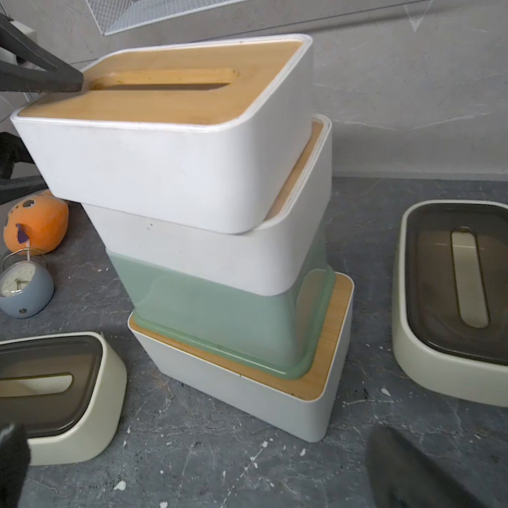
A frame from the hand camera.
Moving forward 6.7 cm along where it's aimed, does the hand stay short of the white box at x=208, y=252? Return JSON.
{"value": true}
